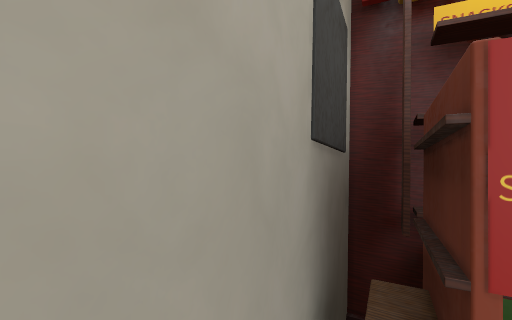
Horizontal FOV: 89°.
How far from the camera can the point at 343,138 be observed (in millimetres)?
1762

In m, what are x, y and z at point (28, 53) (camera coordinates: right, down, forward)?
(-0.201, -0.094, 0.232)

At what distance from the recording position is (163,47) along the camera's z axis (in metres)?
0.371

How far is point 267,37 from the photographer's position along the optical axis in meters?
0.688

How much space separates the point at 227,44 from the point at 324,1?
3.072 feet

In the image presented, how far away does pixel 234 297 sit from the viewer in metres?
0.550

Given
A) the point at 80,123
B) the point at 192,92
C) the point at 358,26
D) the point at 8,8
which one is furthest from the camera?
the point at 358,26

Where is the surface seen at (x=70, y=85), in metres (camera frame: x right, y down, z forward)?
(-0.186, -0.075, 0.263)

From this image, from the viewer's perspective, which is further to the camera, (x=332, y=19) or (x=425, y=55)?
(x=425, y=55)

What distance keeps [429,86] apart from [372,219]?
106.6cm

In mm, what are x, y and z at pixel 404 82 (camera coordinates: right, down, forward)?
(950, -496, 1684)

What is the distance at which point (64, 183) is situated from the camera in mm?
259

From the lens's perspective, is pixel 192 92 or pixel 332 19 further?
pixel 332 19

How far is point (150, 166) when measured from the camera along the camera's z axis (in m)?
0.353

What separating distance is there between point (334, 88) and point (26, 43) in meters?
1.410

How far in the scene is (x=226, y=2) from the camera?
1.685ft

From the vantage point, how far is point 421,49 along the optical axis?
194.1cm

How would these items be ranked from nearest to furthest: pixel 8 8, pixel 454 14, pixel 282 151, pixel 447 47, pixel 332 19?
pixel 8 8 → pixel 282 151 → pixel 332 19 → pixel 454 14 → pixel 447 47

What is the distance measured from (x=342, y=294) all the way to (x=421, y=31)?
200.6 cm

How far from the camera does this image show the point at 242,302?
0.581 m

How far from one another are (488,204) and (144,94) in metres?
0.750

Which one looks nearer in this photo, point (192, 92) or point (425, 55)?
point (192, 92)

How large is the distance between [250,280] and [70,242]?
437mm
